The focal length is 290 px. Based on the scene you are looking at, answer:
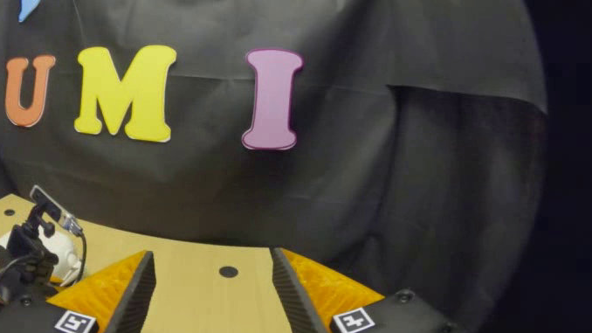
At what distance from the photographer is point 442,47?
0.685 m

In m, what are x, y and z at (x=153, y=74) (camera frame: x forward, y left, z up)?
(0.659, 0.396, 0.293)

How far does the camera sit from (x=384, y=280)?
0.893 m

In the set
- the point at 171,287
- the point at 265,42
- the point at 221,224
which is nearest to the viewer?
the point at 171,287

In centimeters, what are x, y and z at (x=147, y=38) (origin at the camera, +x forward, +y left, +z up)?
(63.6, 42.0, 42.5)

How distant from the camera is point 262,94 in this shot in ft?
2.361

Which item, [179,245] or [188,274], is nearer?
[188,274]

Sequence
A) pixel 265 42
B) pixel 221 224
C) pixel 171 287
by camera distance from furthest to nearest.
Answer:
pixel 221 224
pixel 265 42
pixel 171 287

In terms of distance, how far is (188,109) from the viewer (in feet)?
2.294

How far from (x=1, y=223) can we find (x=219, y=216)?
2.505ft

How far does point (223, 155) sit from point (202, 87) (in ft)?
0.732

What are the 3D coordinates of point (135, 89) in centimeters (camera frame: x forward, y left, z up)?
(65.7, 45.1, 24.6)

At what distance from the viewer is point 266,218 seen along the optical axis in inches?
33.28

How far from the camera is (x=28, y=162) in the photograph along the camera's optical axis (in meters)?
0.644

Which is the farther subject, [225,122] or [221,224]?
[221,224]

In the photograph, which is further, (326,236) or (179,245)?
(326,236)

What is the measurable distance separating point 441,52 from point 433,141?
308mm

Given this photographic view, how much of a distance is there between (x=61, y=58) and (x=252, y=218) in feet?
2.909

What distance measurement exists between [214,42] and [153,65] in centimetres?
19.6

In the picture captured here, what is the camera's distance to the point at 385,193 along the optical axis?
95.0cm

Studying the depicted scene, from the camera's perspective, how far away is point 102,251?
2.040 ft

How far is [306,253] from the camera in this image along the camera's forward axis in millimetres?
913

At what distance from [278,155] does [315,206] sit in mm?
229
